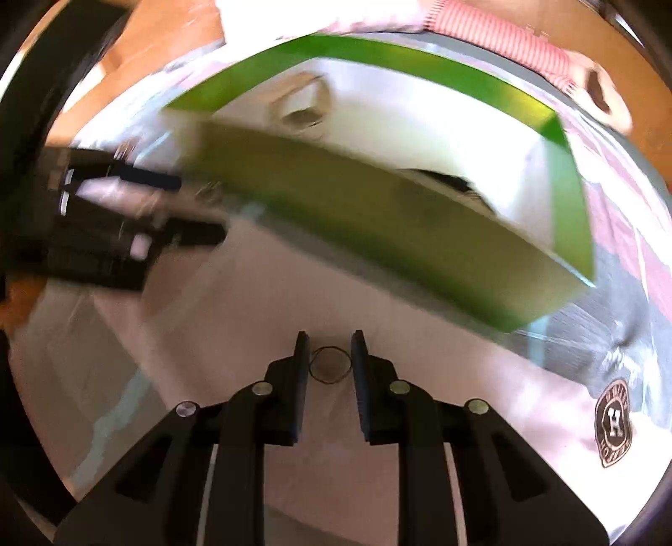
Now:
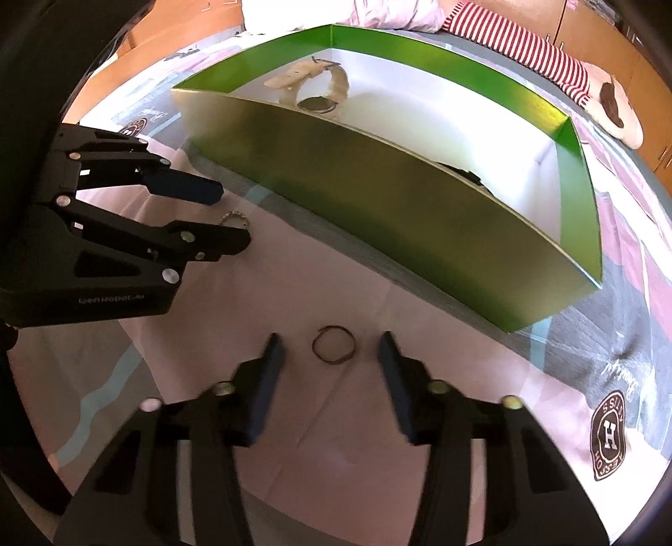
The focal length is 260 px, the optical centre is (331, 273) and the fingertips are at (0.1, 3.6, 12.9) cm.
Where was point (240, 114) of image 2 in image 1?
[229, 137]
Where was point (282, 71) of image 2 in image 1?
[268, 85]
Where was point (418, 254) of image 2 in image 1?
[410, 265]
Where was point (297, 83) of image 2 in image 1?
[283, 98]
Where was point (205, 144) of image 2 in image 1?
[196, 164]
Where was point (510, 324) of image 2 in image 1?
[507, 324]
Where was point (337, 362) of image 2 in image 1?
[335, 381]
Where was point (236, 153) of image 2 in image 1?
[228, 173]
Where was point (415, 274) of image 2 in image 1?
[409, 282]
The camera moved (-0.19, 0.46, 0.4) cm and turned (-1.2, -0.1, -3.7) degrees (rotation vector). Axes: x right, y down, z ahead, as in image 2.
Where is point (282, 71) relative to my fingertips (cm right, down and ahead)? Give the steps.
Match in image 1: (268, 85)
Lens distortion: too large to triangulate
Estimated depth: about 19.8 cm
Right of the camera: about -4.9 cm
Down from the camera: about -20.4 cm
Offset = (right, down, depth) - fingertips = (-4.9, -20.4, 19.8) - (0.1, 3.6, 12.9) = (-5.0, -24.0, 6.9) cm
Is that point where the fingertips would close? no
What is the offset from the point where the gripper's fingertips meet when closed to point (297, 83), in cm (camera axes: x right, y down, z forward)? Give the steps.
Match in image 1: (283, 98)
Lens distortion: too large to triangulate
Estimated depth: about 14.7 cm
Right of the camera: about -2.4 cm
Down from the camera: about -13.5 cm
Offset = (right, down, depth) - fingertips = (-2.4, -13.5, 14.7) - (0.1, 3.6, 12.9) = (-2.5, -17.1, 1.8) cm
Is that point where the fingertips would close? no
